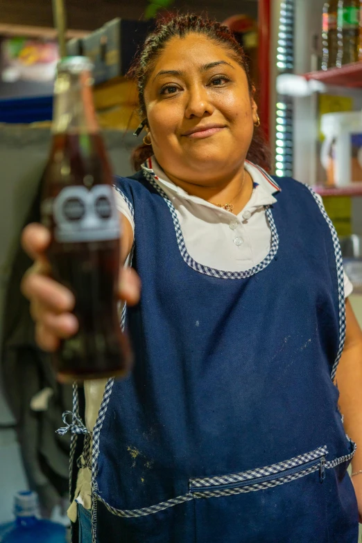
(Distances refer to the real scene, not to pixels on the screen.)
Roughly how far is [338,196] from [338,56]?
1.89 ft

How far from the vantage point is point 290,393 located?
3.76ft

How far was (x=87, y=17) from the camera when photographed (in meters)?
2.32

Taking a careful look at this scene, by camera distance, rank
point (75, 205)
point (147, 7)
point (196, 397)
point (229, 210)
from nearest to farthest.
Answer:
point (75, 205) → point (196, 397) → point (229, 210) → point (147, 7)

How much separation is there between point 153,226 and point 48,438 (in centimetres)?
139

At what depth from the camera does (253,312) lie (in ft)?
3.77

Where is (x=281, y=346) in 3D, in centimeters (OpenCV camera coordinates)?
(19, 14, 115)

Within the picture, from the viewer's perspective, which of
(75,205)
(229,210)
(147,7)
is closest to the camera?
(75,205)

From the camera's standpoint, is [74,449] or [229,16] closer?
[74,449]

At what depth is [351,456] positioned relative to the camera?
1273 mm

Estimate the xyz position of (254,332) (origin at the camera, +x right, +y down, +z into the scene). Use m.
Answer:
(0.14, 0.11, 1.14)

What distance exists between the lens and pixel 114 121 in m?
2.51

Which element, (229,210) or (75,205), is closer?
(75,205)

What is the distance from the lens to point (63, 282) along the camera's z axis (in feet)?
2.12

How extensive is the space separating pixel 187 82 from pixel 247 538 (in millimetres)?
858

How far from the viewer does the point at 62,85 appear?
642 mm

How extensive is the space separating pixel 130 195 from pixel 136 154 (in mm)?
358

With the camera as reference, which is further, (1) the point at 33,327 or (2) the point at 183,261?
(1) the point at 33,327

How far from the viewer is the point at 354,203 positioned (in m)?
2.63

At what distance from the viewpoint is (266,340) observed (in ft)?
3.75

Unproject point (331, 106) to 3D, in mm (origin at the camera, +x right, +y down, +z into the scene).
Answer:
(649, -712, 2600)

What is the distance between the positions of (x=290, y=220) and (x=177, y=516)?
0.65m

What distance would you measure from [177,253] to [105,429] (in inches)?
13.8
